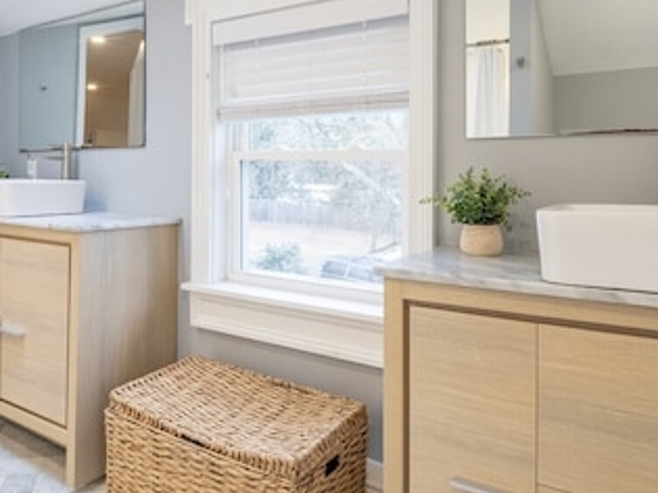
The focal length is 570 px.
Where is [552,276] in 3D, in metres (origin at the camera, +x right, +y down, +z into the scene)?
(0.42, 0.05, 1.16)

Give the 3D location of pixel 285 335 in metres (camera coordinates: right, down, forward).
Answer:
(-0.16, 0.28, 1.97)

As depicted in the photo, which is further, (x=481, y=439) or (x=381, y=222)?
(x=381, y=222)

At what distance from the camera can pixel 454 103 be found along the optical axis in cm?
164

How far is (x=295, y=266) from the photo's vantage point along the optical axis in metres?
2.09

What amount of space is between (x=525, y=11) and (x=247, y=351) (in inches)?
56.1

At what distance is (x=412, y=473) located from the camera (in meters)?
1.36

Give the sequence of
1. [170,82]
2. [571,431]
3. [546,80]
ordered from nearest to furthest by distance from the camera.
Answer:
[571,431] → [546,80] → [170,82]

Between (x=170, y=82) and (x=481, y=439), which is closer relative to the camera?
(x=481, y=439)

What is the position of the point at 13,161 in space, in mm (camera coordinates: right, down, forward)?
(-1660, -447, 2812)

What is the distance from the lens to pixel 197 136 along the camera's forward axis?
2084 millimetres

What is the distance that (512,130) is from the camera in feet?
5.11

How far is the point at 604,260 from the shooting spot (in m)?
1.11

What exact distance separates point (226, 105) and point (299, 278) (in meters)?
0.69

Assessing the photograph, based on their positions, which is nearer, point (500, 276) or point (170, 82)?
point (500, 276)

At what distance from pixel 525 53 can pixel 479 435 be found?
96cm

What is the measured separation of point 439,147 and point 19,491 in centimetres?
177

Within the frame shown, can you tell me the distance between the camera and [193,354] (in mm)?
2226

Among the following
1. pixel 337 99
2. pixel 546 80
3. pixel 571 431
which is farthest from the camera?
pixel 337 99

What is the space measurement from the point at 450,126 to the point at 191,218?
3.41ft

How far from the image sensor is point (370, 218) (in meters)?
1.91

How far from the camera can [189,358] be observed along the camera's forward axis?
2.15 metres

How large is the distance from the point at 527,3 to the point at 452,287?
83 cm
